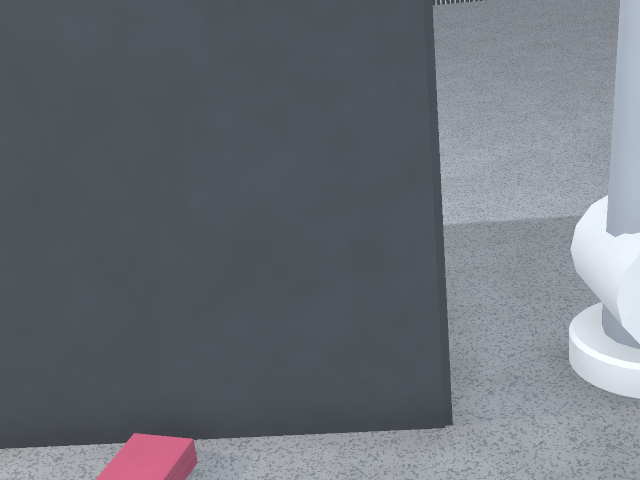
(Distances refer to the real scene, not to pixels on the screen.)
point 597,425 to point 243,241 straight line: 13 inches
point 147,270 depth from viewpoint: 29 inches
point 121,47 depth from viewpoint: 26 inches
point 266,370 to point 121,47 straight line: 11 inches
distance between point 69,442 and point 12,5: 14 inches
